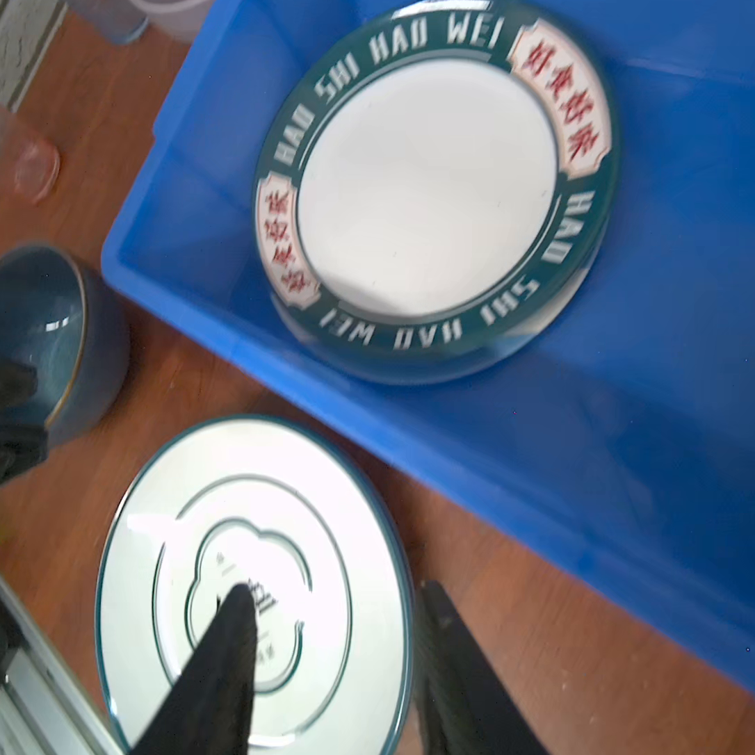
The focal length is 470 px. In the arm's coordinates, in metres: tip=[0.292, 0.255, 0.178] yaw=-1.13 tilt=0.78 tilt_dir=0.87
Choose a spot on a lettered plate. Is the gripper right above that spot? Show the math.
Lettered plate: pixel (437, 173)
Going straight down, the gripper lands at: (455, 513)
Offset right in the picture ≈ 0.004 m
Offset up in the picture ≈ 0.176 m
Picture right, in the arm's axes = (cos(yaw), sin(yaw)) = (cos(-1.13), sin(-1.13)) = (0.427, -0.904)
Picture up, in the arm's axes = (-sin(yaw), cos(yaw)) = (0.904, 0.427)
Move = offset right · picture right + offset up · picture up = 0.004 · (0.427, -0.904) + 0.176 · (0.904, 0.427) = (0.161, 0.072) m
New position = tip + move = (0.292, 0.255) + (0.161, 0.072) = (0.453, 0.327) m
Length of the move = √(0.161² + 0.072²) = 0.176 m
Lined up (within 0.02 m)? 0.176 ≥ 0.02, so no
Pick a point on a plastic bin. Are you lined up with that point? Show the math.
Plastic bin: pixel (752, 440)
Going straight down, the gripper lands at: (455, 513)
Offset right in the picture ≈ 0.131 m
Offset up in the picture ≈ 0.033 m
Picture right, in the arm's axes = (cos(yaw), sin(yaw)) = (cos(-1.13), sin(-1.13)) = (0.427, -0.904)
Picture up, in the arm's axes = (-sin(yaw), cos(yaw)) = (0.904, 0.427)
Move = offset right · picture right + offset up · picture up = 0.131 · (0.427, -0.904) + 0.033 · (0.904, 0.427) = (0.086, -0.104) m
New position = tip + move = (0.292, 0.255) + (0.086, -0.104) = (0.378, 0.151) m
Length of the move = √(0.086² + (-0.104)²) = 0.135 m
Lined up (within 0.02 m)? 0.135 ≥ 0.02, so no
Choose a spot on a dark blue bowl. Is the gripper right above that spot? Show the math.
Dark blue bowl: pixel (43, 315)
Going straight down, the gripper lands at: (455, 513)
Offset right in the picture ≈ -0.304 m
Offset up in the picture ≈ 0.132 m
Picture right, in the arm's axes = (cos(yaw), sin(yaw)) = (cos(-1.13), sin(-1.13)) = (0.427, -0.904)
Picture up, in the arm's axes = (-sin(yaw), cos(yaw)) = (0.904, 0.427)
Move = offset right · picture right + offset up · picture up = -0.304 · (0.427, -0.904) + 0.132 · (0.904, 0.427) = (-0.010, 0.331) m
New position = tip + move = (0.292, 0.255) + (-0.010, 0.331) = (0.282, 0.586) m
Length of the move = √((-0.010)² + 0.331²) = 0.331 m
Lined up (within 0.02 m)? 0.331 ≥ 0.02, so no
